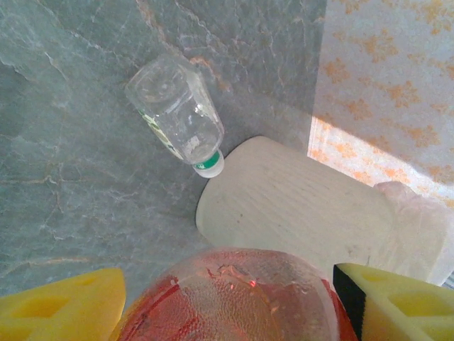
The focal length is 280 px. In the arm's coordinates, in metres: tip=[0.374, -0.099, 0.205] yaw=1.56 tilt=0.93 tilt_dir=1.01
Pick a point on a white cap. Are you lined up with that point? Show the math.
White cap: at (210, 168)
Spot straight below the gripper: (1, 76)
Error right in the image ≈ 0.128 m
Error up in the image ≈ -0.170 m
Image right, in the arm's axes = (cos(yaw), sin(yaw)) = (cos(1.56), sin(1.56)) = (0.011, 1.000)
Image up, in the arm's axes = (-sin(yaw), cos(yaw)) = (-1.000, 0.011)
Move = error right * image right + error up * image up = 0.128 * (0.011, 1.000) + (-0.170) * (-1.000, 0.011) = (0.171, 0.126) m
Target = tip + move = (0.374, -0.099) + (0.171, 0.126) = (0.545, 0.027) m
Distance to move = sqrt(0.171^2 + 0.126^2) = 0.212 m
Lined up (within 0.02 m)? 0.212 >= 0.02, so no
